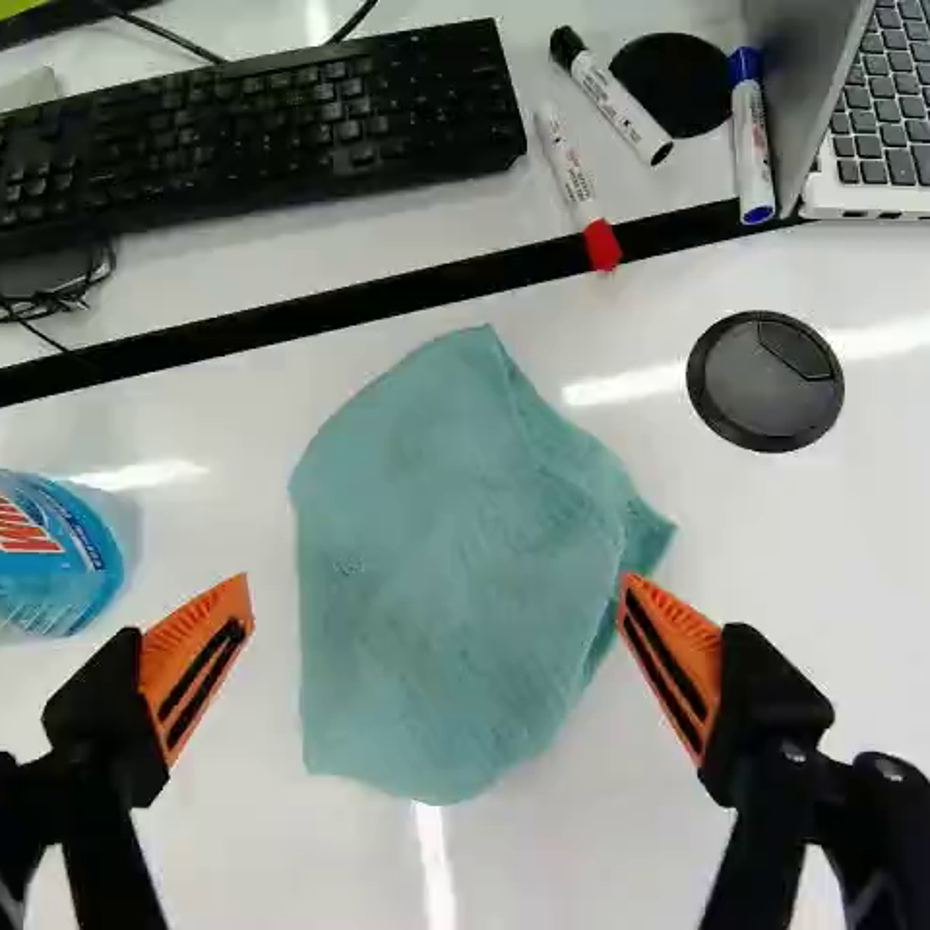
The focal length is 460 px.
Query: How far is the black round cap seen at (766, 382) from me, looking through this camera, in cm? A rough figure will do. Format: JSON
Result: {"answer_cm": 28}
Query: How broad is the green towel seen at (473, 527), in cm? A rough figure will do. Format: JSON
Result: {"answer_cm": 22}
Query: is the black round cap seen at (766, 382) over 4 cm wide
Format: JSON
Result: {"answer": true}
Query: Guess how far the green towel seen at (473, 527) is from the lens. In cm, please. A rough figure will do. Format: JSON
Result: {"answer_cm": 24}
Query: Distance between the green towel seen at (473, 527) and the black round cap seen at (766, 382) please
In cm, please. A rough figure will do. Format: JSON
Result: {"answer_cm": 20}
